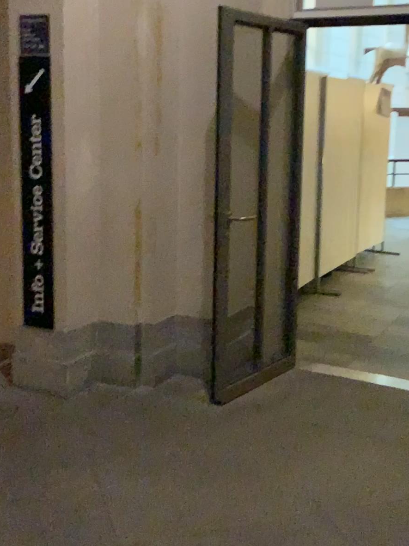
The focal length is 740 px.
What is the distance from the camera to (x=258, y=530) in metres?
2.92

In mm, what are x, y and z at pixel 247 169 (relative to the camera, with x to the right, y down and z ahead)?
(269, -636, 4511)

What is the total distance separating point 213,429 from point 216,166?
1538 millimetres

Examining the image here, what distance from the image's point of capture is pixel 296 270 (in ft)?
15.9

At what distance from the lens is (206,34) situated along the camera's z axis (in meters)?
4.20

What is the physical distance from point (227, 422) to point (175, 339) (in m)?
0.74

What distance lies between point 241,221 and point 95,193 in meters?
0.94

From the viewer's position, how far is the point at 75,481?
326 cm

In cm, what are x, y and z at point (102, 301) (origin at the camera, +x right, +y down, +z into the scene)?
(-59, 16, 430)

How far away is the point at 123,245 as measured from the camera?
4253 mm

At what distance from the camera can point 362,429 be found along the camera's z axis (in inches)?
151

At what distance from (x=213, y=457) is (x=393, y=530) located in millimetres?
918

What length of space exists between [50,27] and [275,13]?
1344mm

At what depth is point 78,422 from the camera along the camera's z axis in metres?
3.86

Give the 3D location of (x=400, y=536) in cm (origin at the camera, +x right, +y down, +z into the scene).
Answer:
(75, 100, 288)

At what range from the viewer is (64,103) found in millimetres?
4060

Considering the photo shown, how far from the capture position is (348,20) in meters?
4.26
